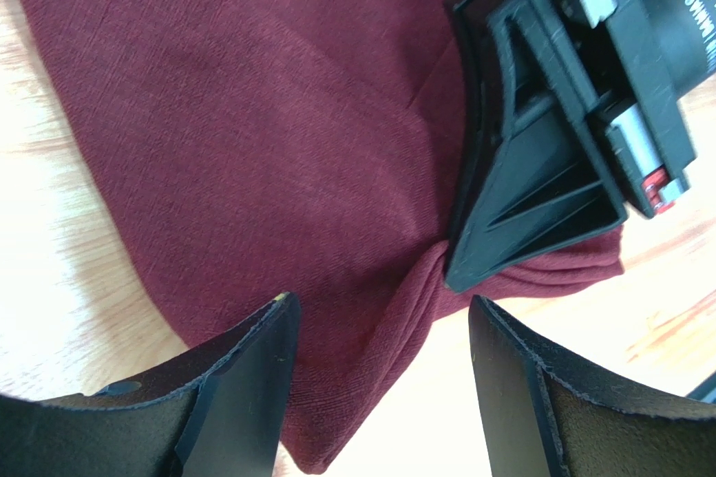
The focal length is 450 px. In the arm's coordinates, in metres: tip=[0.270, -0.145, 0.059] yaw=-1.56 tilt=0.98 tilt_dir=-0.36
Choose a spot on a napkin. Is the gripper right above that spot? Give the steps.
Napkin: pixel (279, 155)
Where the gripper would land: (328, 295)
Gap right in the picture ≈ -0.022 m
Gap up in the picture ≈ 0.057 m
Picture right, in the arm's axes = (cos(yaw), sin(yaw)) = (cos(-1.56), sin(-1.56)) = (0.011, -1.000)
Picture up, in the arm's axes = (-sin(yaw), cos(yaw)) = (1.000, 0.011)
Move = gap right × picture right + gap up × picture up = -0.022 × (0.011, -1.000) + 0.057 × (1.000, 0.011) = (0.057, 0.023) m
New position = tip + move = (0.270, -0.145) + (0.057, 0.023) = (0.327, -0.122) m
Length of the move = √(0.057² + 0.023²) = 0.061 m
Lined up (within 0.02 m)? 0.061 ≥ 0.02, so no
